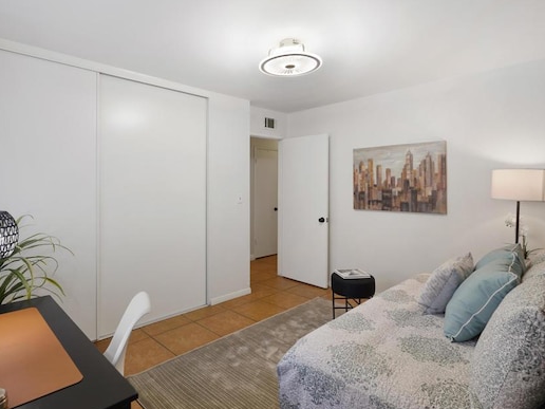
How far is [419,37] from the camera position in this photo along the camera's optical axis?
2412 millimetres

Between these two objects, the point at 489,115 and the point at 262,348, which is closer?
the point at 262,348

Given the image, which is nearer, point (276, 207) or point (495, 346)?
point (495, 346)

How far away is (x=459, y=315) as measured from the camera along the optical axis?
5.49 ft

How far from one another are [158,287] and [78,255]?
2.91 feet

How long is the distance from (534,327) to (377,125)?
10.4ft

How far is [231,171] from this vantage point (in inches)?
151

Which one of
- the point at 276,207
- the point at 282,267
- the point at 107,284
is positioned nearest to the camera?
the point at 107,284

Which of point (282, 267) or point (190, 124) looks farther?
point (282, 267)

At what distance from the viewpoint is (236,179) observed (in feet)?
12.7

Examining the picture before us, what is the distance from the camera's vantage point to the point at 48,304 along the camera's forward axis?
162cm

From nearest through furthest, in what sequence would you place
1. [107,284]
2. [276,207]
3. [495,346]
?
[495,346], [107,284], [276,207]

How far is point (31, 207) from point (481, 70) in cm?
421

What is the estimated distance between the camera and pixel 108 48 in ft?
7.92

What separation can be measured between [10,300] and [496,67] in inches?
184

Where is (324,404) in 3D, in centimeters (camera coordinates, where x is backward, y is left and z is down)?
(-139, -23, 89)

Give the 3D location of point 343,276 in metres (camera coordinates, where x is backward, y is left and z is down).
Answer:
(-3.02, -0.67, 0.69)

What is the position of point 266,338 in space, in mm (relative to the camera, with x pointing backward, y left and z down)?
(-2822, 64, 1237)

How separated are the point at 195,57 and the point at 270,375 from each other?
2639 millimetres

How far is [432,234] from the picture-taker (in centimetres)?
351

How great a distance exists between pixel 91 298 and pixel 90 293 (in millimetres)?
50

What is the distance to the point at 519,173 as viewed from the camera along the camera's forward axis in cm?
264

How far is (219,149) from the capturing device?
145 inches
